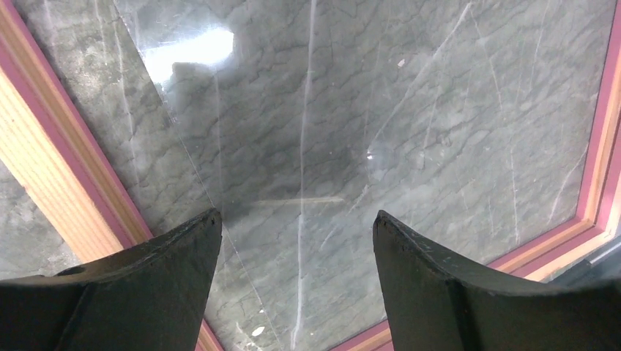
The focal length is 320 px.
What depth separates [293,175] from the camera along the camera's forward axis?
159 millimetres

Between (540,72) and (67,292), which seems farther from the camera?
(540,72)

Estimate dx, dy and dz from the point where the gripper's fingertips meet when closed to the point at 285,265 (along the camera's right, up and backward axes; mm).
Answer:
(-7, -32, -29)

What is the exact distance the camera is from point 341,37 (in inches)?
5.56

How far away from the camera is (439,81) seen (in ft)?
0.553

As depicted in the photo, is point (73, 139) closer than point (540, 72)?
Yes

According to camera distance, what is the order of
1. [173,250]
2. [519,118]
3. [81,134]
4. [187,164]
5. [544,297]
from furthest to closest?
[519,118], [187,164], [81,134], [173,250], [544,297]

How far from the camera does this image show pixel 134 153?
0.424 feet

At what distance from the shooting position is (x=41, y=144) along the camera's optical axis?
101 mm

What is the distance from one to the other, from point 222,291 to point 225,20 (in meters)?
0.133

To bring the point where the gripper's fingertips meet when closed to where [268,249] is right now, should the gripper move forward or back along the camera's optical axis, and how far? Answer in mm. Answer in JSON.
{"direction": "forward", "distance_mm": 21}

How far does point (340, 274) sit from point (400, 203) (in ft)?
0.188

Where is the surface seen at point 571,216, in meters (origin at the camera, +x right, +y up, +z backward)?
(0.225, -0.034, -0.269)

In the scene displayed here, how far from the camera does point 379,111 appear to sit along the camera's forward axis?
0.163 meters

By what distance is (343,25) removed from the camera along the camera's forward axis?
140mm

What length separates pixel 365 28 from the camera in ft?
0.472

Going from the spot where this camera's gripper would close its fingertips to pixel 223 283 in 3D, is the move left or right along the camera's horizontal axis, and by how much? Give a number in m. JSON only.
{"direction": "left", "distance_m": 0.040}

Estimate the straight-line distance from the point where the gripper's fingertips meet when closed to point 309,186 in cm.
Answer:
2.1

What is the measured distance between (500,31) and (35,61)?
0.210 meters

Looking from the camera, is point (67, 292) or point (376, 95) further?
point (376, 95)

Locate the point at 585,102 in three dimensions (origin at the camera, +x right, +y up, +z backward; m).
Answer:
(0.192, 0.052, -0.218)

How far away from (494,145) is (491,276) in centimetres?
15.5

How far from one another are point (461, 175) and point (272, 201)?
0.123 m

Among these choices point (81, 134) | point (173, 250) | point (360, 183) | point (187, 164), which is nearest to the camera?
point (173, 250)

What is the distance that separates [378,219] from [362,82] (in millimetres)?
66

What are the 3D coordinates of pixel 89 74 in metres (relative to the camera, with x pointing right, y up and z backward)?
(-0.080, 0.038, -0.114)

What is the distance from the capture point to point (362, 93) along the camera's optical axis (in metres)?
0.155
